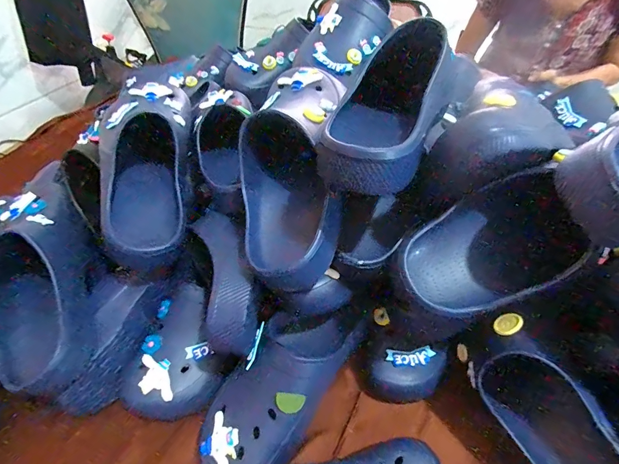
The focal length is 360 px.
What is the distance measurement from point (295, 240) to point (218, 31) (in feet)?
4.205

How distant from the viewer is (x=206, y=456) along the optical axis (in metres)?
0.377

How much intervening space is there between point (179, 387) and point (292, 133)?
0.334m

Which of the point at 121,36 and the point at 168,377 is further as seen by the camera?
the point at 121,36

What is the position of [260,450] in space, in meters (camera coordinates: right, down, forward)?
(-0.052, 0.230, 0.375)

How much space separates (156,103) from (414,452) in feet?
1.851

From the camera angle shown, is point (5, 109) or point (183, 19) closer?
point (183, 19)

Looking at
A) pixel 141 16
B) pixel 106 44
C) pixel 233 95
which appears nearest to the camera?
pixel 233 95

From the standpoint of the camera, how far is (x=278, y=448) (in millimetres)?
377

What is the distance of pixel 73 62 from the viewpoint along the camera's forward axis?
1.822 metres

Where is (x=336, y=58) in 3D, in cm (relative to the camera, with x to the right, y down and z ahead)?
(4.2, -27.4, 56.0)

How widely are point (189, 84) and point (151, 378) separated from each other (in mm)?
616

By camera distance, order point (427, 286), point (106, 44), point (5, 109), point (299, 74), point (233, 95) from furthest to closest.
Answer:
1. point (106, 44)
2. point (5, 109)
3. point (233, 95)
4. point (299, 74)
5. point (427, 286)

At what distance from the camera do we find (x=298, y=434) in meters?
0.407

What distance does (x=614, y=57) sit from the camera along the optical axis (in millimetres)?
948

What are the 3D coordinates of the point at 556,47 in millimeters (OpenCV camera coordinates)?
(660, -495, 950)

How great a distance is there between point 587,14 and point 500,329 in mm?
959

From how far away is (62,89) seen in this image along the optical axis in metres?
1.858

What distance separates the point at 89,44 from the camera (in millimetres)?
1862

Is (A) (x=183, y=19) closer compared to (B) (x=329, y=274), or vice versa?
(B) (x=329, y=274)

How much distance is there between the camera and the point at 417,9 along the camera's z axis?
1.241 meters

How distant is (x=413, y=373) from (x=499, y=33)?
3.465 ft

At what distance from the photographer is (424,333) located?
1.521 ft
